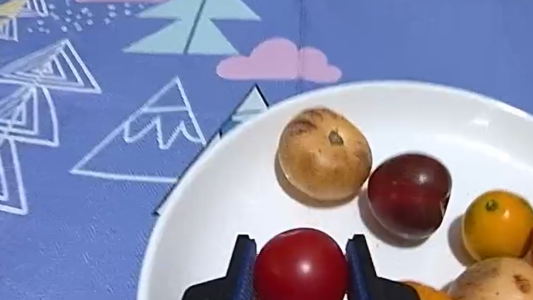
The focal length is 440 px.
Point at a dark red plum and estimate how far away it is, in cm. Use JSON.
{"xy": [408, 197], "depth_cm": 18.5}
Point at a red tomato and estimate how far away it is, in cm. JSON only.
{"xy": [300, 276], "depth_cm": 10.8}
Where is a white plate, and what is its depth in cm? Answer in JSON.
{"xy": [447, 115], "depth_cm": 24.5}
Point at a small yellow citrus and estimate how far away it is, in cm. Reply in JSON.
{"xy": [498, 225], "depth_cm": 17.4}
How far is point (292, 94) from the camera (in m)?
0.28
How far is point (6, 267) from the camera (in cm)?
17.7
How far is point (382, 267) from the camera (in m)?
0.19
